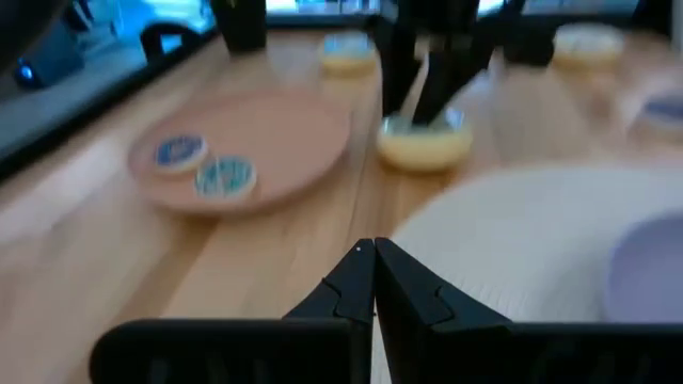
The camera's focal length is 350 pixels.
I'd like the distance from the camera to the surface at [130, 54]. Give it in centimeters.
318.4 cm
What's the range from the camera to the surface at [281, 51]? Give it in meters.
0.579 m
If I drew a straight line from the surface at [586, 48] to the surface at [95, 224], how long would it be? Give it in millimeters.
586 mm
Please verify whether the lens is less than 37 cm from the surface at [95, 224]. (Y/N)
Y
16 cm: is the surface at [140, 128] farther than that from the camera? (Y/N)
Y
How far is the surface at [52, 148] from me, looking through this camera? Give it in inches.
14.2 in
